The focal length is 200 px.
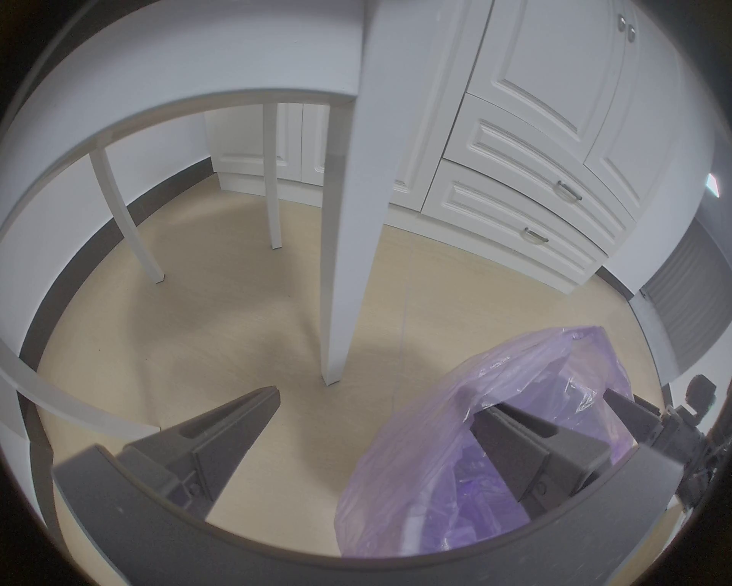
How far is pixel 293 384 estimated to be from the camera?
0.300 m

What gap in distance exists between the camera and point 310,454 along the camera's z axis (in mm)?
237

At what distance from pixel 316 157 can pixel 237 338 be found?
0.535 m

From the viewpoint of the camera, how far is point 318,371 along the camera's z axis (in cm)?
32.2

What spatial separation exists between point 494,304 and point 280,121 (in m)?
0.828

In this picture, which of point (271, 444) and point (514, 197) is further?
point (514, 197)

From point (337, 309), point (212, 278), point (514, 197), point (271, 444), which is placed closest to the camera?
point (337, 309)

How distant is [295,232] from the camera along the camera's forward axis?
1.805ft

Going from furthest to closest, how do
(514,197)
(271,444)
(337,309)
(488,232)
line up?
(488,232) → (514,197) → (271,444) → (337,309)

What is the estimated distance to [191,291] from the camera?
363mm

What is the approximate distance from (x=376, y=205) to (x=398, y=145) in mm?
27

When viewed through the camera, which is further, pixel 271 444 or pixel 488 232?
pixel 488 232

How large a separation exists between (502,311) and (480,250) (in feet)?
0.812

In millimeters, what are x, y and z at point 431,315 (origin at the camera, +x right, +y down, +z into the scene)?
(156, 49, 446)

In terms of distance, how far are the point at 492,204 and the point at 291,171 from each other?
0.636 meters

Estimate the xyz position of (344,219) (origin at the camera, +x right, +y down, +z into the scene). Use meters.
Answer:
(-0.009, -0.033, 0.085)

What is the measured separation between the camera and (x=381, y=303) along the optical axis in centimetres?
44.3

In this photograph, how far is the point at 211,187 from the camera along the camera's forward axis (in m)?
0.667

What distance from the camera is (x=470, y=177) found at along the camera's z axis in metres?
0.463

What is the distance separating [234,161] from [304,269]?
0.530 metres

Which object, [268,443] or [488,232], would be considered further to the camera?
[488,232]

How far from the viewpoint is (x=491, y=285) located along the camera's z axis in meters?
0.562

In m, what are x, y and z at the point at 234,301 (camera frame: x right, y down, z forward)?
(-0.276, 0.016, 0.373)
